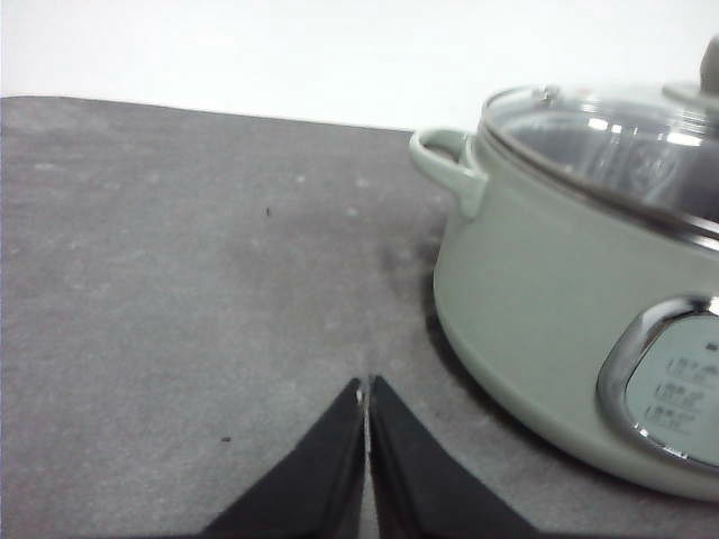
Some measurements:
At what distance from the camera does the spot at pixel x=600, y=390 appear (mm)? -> 219 millimetres.
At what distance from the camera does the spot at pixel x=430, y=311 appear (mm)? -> 364 millimetres.
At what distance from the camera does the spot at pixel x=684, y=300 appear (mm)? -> 190 millimetres.
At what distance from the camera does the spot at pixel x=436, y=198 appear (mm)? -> 540 millimetres.
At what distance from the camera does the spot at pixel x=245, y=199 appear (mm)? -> 481 millimetres.
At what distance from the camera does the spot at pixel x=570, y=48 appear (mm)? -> 692 millimetres.
